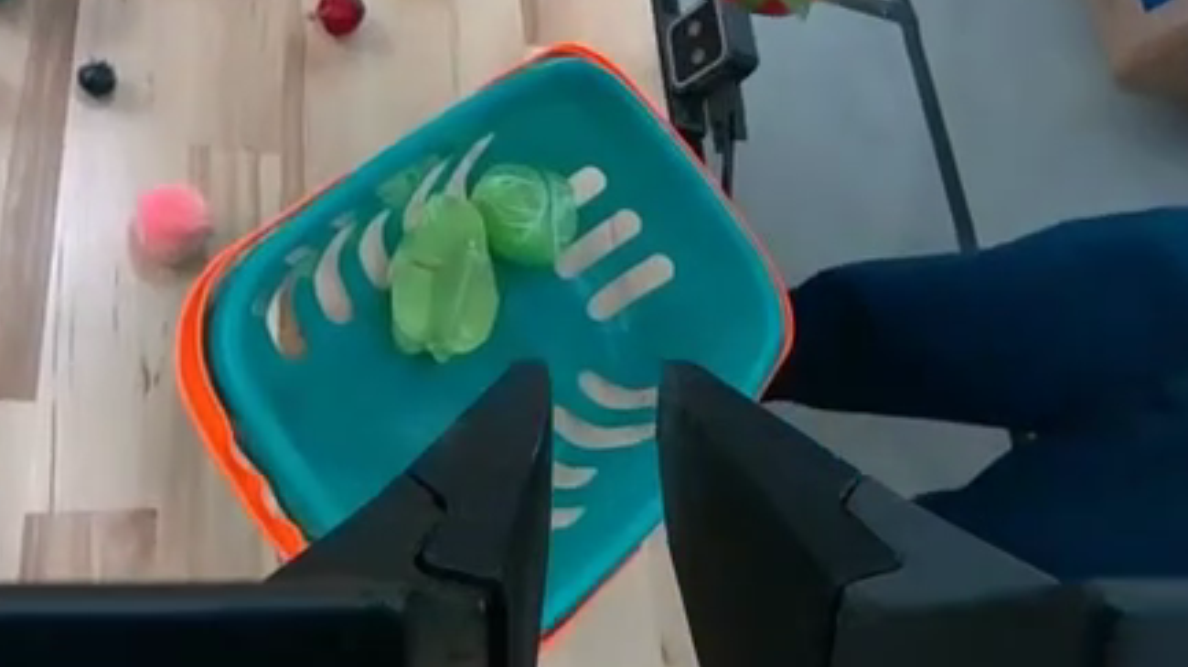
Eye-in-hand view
### If you stood behind the camera looking the way it points, which hand would be on the side of the pink ball: left or right?
left

### Looking at this photo directly, which side of the picture is the pink ball on, right or left?
left

